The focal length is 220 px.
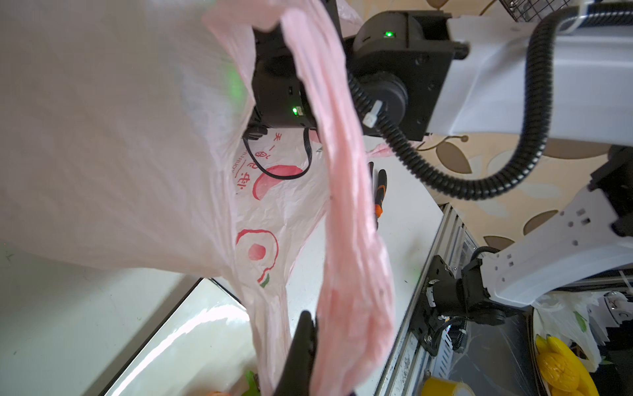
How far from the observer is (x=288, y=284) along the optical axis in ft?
1.02

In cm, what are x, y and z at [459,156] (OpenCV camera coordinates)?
(39.4, -10.4, 60.6)

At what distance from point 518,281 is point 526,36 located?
294 mm

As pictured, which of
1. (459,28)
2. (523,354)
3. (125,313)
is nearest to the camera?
(459,28)

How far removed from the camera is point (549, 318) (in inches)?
24.51

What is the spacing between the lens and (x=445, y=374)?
0.41 metres

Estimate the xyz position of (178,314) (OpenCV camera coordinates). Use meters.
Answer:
(-0.140, 0.110, 0.222)

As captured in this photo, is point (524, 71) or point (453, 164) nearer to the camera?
point (524, 71)

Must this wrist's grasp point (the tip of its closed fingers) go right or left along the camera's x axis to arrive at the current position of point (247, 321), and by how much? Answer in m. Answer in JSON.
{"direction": "left", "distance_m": 0.080}

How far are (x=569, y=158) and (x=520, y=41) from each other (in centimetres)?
57.0

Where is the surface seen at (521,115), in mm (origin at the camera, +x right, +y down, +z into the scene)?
(128, -47, 136)

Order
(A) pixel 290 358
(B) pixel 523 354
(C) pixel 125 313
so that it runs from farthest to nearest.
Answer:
(B) pixel 523 354 > (C) pixel 125 313 > (A) pixel 290 358

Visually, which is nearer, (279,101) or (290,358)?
(290,358)

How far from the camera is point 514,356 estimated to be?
0.55 m

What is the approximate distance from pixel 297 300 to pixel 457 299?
301 mm

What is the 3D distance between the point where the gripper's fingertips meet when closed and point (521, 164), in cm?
11.8

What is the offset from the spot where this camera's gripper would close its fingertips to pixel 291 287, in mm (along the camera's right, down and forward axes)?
(-34, 68, 218)

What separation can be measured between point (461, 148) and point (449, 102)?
1.825ft

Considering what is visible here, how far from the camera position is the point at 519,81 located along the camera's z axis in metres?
0.12

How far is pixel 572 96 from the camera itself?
0.12m

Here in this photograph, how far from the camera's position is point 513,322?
60.5 centimetres

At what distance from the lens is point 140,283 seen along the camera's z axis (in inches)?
8.94

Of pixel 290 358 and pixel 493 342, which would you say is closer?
pixel 290 358

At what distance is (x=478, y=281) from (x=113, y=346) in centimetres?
47.6

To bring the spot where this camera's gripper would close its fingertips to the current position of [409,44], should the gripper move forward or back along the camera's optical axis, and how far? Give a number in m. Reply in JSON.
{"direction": "forward", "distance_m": 0.029}

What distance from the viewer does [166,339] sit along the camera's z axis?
21.4cm

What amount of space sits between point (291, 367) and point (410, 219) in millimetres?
521
